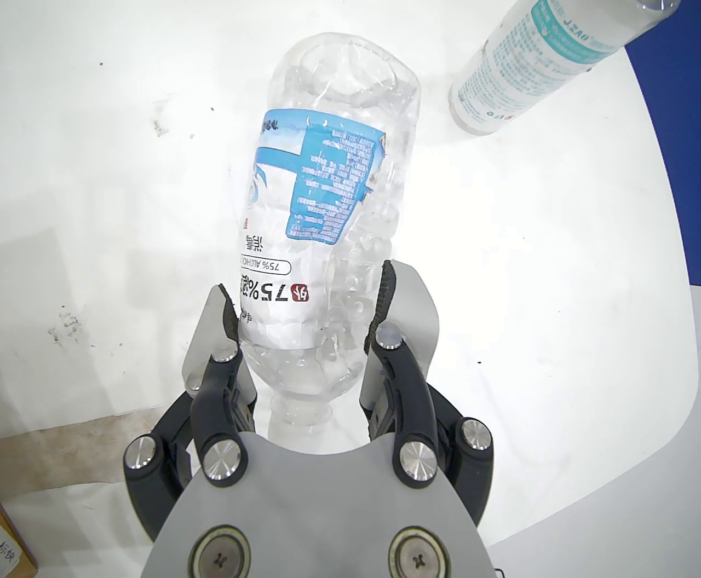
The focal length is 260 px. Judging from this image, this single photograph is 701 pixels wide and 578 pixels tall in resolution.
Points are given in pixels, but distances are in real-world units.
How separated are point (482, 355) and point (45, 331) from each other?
28.4 centimetres

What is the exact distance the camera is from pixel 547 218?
0.540 ft

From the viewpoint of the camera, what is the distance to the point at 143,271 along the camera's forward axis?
15.7cm

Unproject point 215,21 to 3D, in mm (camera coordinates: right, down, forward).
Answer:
(-73, -157, 143)

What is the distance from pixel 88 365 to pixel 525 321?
11.28 inches

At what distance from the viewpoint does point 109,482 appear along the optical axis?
171 mm

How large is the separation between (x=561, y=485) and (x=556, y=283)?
160mm

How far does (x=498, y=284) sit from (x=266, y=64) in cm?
19.6

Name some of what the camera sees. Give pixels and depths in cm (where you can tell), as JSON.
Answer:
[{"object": "blue label", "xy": [323, 191]}, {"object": "teal label", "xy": [526, 71], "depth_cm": 9.8}]

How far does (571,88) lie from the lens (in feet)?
0.52

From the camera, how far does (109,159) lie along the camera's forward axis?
14.9 centimetres

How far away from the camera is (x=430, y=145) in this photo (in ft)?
0.51

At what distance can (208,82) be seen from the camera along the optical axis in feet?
0.48

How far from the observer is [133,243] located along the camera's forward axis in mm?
155

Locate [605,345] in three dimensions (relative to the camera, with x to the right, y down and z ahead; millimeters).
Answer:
(193, 44, 176)
